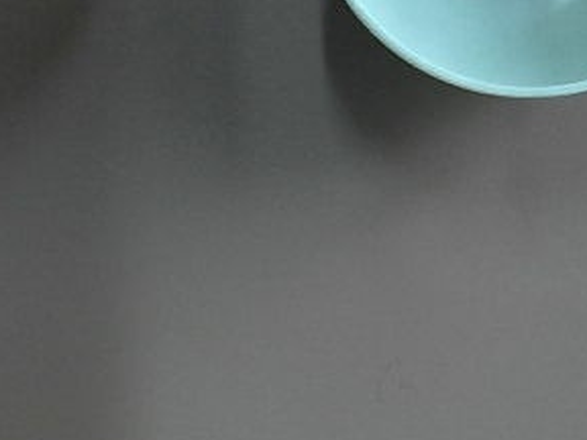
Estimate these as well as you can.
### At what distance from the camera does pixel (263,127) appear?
Pixel (263,127) is at a depth of 343 millimetres.

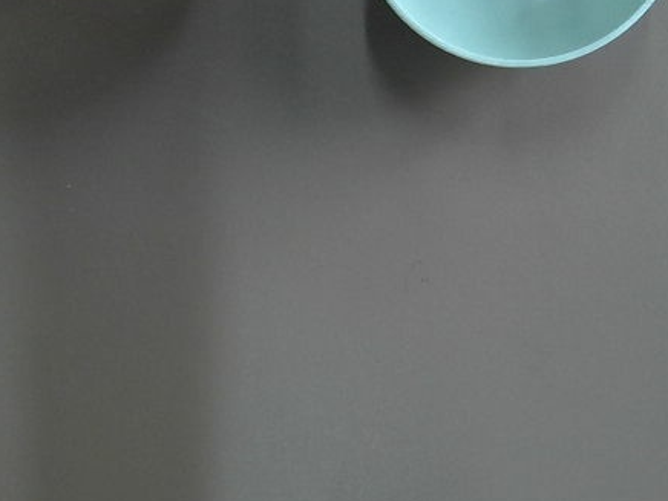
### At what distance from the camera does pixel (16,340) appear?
Pixel (16,340) is at a depth of 359 millimetres.

